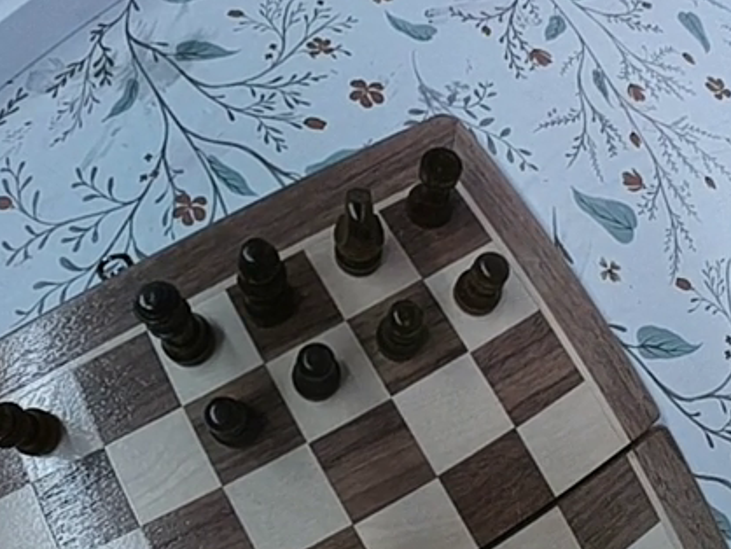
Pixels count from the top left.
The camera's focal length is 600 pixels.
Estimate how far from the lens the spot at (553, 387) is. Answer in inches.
7.6 in
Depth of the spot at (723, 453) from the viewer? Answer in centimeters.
21.4 cm
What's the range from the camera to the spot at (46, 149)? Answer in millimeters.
246 mm
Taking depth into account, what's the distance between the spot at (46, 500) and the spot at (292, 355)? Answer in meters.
0.098 m
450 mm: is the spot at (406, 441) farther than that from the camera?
No
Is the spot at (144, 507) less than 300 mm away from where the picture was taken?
Yes
